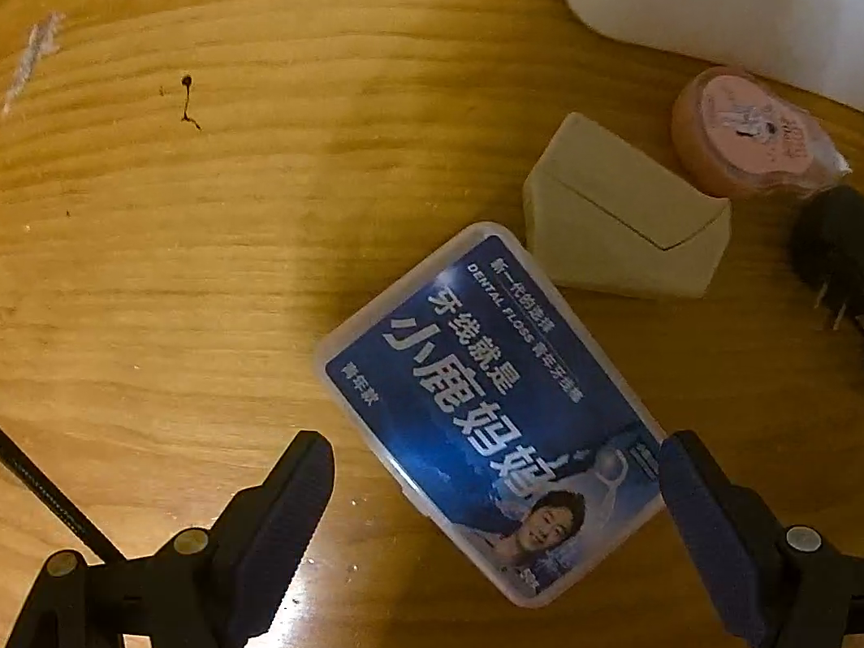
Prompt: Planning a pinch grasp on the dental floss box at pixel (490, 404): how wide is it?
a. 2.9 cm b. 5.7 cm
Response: b

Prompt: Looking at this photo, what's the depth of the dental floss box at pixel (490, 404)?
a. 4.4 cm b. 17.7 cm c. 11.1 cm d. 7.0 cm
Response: c

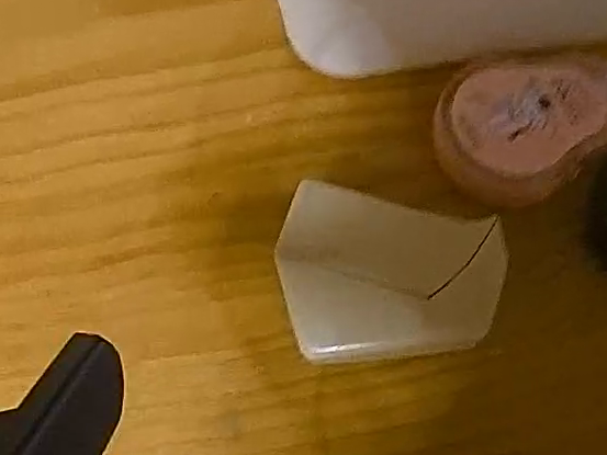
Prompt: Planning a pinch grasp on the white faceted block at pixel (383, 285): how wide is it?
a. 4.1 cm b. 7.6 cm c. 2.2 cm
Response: a

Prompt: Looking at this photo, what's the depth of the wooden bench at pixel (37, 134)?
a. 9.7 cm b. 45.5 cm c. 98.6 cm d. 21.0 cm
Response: d

